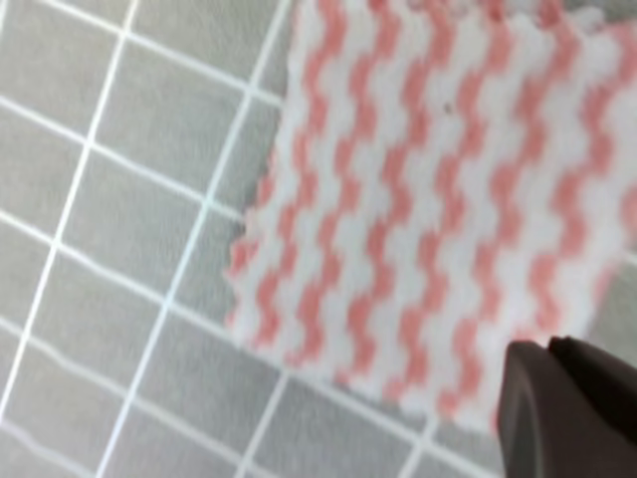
Depth to the point at (418, 193), please.
173 millimetres.
Depth to the point at (382, 60), please.
171 millimetres.
Depth to the point at (57, 90), please.
205 millimetres.
Depth to the point at (87, 317), please.
216 millimetres.
Depth to the point at (499, 165), please.
166 millimetres.
Depth to the point at (491, 217), please.
167 millimetres.
What's the distance to the point at (144, 99) from the camera position?
196 millimetres.
